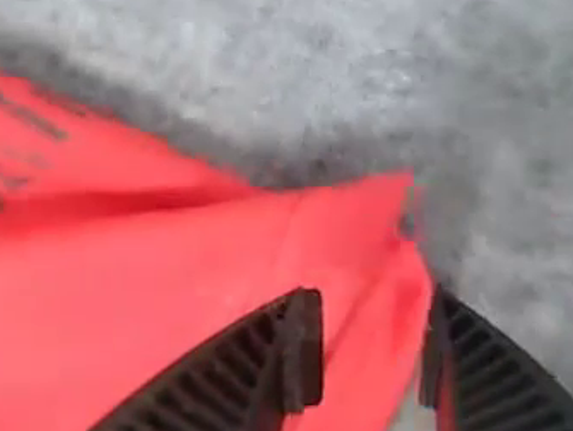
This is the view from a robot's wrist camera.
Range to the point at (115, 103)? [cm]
15.3

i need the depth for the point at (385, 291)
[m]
0.154

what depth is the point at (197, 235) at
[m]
0.149

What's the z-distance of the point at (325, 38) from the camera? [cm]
14.7

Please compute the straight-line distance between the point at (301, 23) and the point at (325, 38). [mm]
5

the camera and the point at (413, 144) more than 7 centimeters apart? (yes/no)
Yes.

